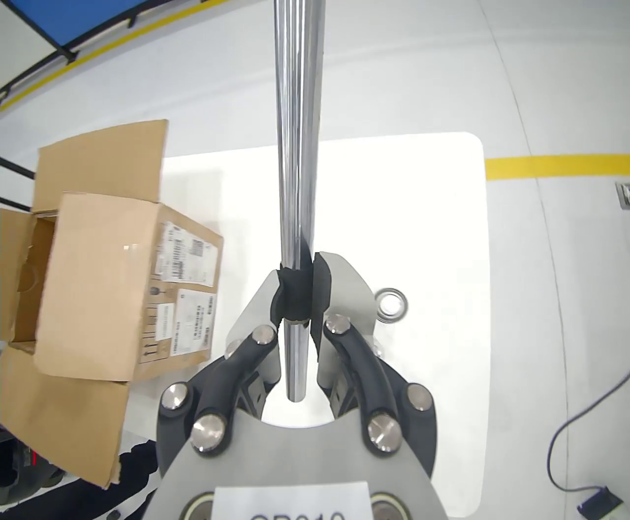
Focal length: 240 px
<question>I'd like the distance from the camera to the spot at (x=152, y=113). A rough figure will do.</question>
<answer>about 5 feet</answer>
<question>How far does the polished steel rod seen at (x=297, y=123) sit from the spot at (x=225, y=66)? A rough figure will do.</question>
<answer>about 6 feet</answer>
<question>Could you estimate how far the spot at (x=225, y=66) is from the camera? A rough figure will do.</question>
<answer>about 5 feet</answer>
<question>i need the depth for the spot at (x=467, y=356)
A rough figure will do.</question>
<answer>about 1 foot</answer>
